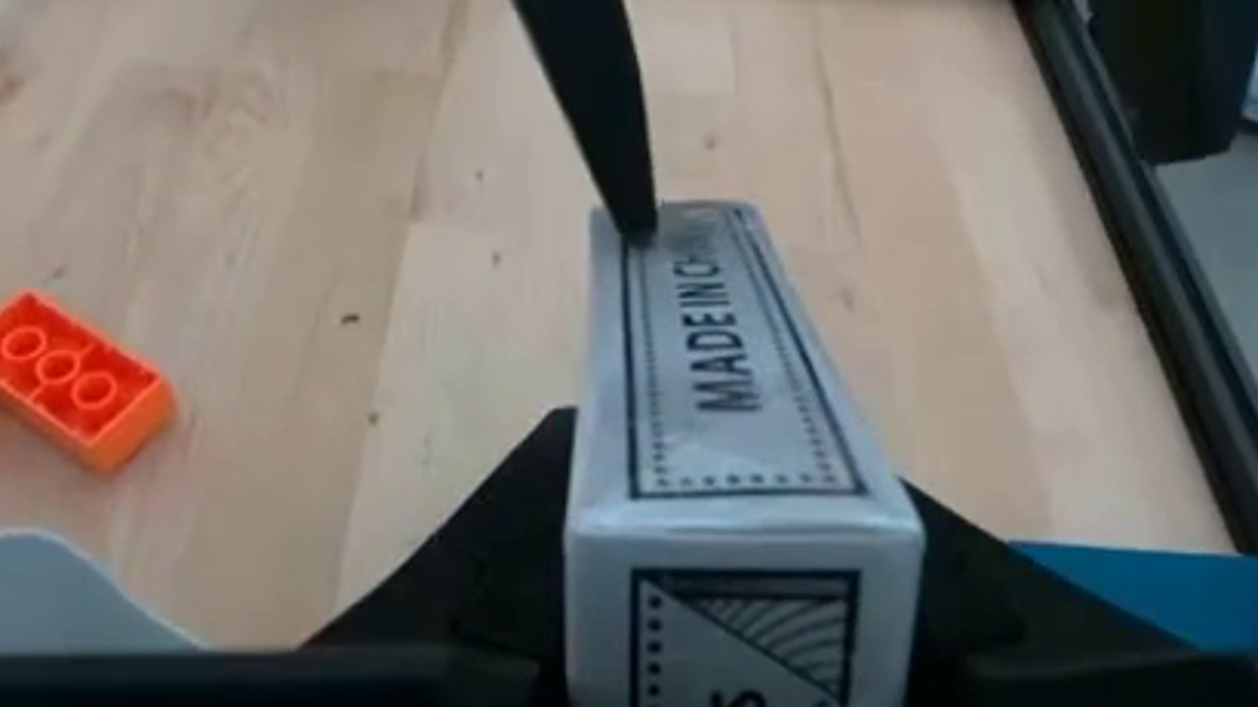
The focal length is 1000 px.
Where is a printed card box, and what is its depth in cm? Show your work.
Location: (736, 456)
Edges: (567, 511), (915, 511)
Apparent span = 915 - 567 = 348 px
Real span ~ 1.9 cm
Depth = focal length * real span / apparent span = 1000 * 1.9 / 348 = 5.5 cm
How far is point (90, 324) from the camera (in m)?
0.355
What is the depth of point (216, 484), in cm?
32.0
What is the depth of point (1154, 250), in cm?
40.8
